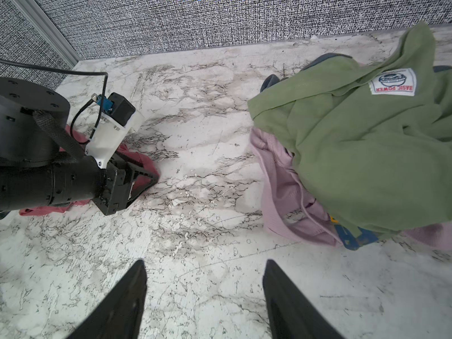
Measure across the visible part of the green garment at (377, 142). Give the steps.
Actual size: about 20.0 cm
Endpoints: (344, 56), (411, 228)
Apparent size = sqrt((411 - 344)^2 + (228 - 56)^2) = 185 px
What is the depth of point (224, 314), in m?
0.23
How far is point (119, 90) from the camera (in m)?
0.53
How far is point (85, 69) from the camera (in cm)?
64.6
